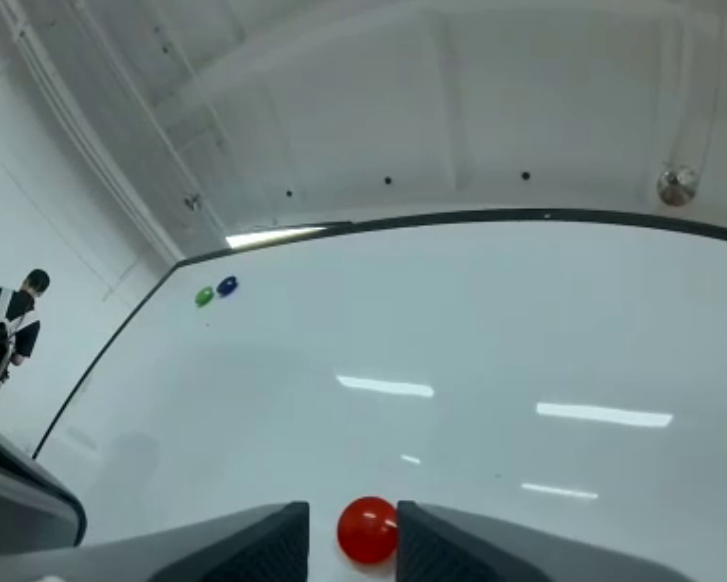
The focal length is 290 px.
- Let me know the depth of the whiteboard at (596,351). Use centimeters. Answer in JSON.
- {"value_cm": 12.9}
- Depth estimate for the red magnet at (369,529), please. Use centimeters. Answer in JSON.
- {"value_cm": 9.3}
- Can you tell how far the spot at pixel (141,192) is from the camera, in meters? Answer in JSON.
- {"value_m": 2.305}
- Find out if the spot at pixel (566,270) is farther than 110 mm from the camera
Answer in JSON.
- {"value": true}
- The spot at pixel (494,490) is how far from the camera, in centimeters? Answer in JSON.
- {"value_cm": 9.7}
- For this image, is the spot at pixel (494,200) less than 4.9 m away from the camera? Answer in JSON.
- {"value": true}
